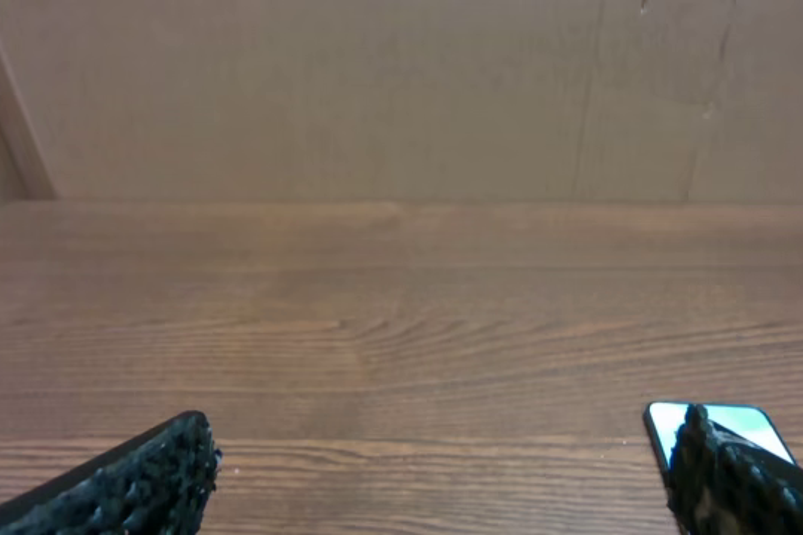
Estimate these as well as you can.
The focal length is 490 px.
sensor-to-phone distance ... 0.301 metres
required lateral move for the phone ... Right
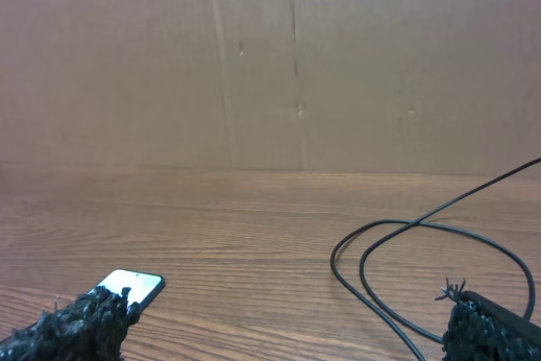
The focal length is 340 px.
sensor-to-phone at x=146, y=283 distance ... 0.377 metres
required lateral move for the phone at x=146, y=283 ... Left
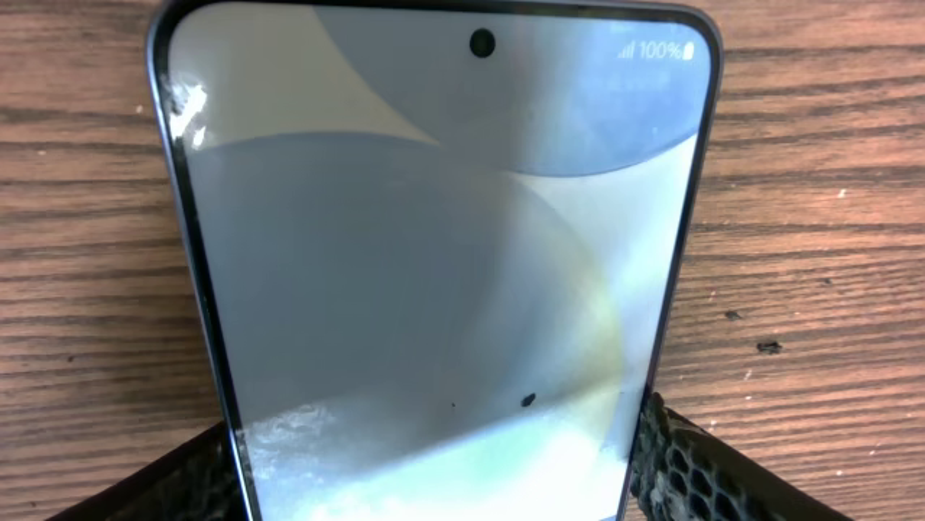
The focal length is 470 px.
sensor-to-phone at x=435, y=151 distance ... 0.069 metres
